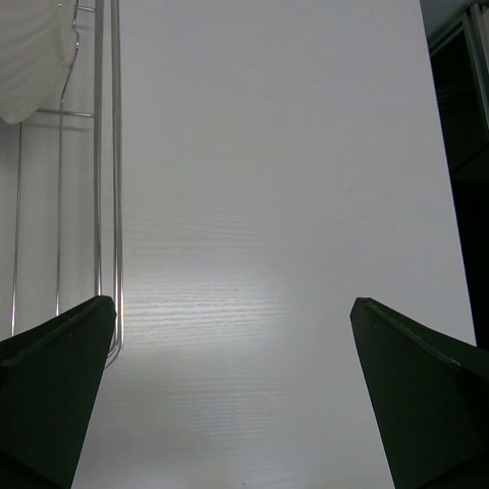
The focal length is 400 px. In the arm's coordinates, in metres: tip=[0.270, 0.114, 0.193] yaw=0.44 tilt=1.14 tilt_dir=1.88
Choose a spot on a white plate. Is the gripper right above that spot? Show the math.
White plate: pixel (21, 40)
Spot straight below the gripper: (162, 337)
Error right in the picture ≈ -0.103 m
Error up in the picture ≈ 0.155 m
Picture right, in the arm's axes = (cos(yaw), sin(yaw)) = (cos(0.44), sin(0.44)) = (0.905, 0.426)
Picture up, in the arm's axes = (-sin(yaw), cos(yaw)) = (-0.426, 0.905)
Move = error right × picture right + error up × picture up = -0.103 × (0.905, 0.426) + 0.155 × (-0.426, 0.905) = (-0.159, 0.096) m
Target = tip + move = (0.270, 0.114) + (-0.159, 0.096) = (0.111, 0.210) m
Distance to move = √((-0.159)² + 0.096²) = 0.186 m
Lined up (within 0.02 m)? 0.186 ≥ 0.02, so no
